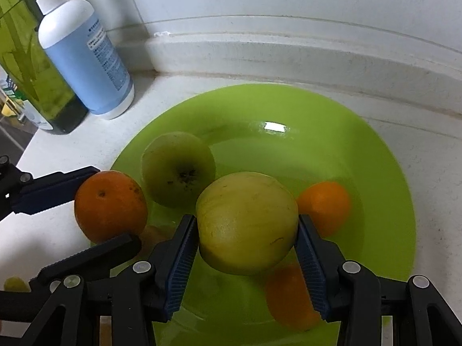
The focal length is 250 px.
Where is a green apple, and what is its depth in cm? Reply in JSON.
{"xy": [178, 164], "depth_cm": 14.0}
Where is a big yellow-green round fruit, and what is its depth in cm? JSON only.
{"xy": [247, 214], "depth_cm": 9.7}
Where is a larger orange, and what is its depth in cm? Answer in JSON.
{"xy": [109, 206], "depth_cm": 10.5}
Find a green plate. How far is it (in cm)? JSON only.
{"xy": [223, 341], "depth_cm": 11.2}
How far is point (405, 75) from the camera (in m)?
0.17
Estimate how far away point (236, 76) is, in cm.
24.3
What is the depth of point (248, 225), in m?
0.10
